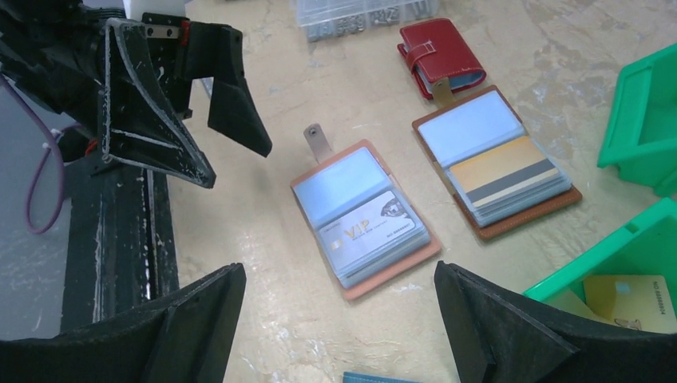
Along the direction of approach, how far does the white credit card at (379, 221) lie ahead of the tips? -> 135 millimetres
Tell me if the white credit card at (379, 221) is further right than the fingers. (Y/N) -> Y
